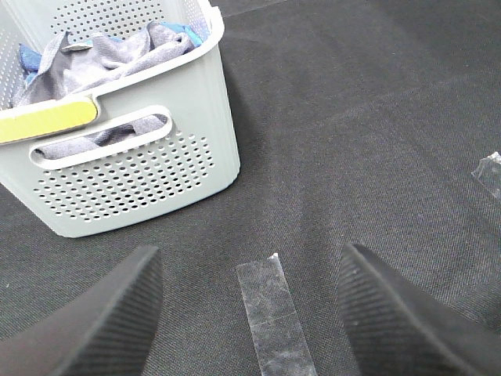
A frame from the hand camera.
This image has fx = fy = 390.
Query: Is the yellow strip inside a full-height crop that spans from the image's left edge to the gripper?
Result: yes
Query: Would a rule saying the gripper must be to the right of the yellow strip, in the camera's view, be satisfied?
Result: yes
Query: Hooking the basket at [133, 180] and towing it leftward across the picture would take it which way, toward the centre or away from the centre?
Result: away from the centre
